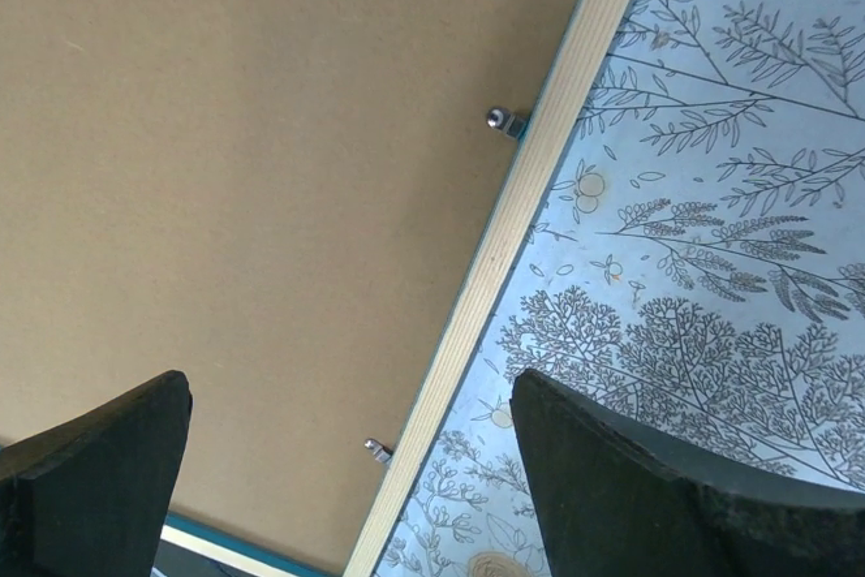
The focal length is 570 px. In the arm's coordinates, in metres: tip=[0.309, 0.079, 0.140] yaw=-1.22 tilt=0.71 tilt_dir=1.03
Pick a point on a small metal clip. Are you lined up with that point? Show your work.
Small metal clip: at (507, 123)
Where the gripper would land, going straight down: (478, 277)
Offset right in the picture ≈ 0.007 m
Offset up in the picture ≈ 0.063 m
Picture right, in the arm's axes = (cos(yaw), sin(yaw)) = (cos(-1.22), sin(-1.22)) = (0.344, -0.939)
Picture up, in the arm's axes = (-sin(yaw), cos(yaw)) = (0.939, 0.344)
Move = offset right × picture right + offset up × picture up = 0.007 × (0.344, -0.939) + 0.063 × (0.939, 0.344) = (0.062, 0.015) m
New position = tip + move = (0.309, 0.079) + (0.062, 0.015) = (0.371, 0.094) m
Distance to move = √(0.062² + 0.015²) = 0.064 m
Lined up (within 0.02 m)? 0.064 ≥ 0.02, so no
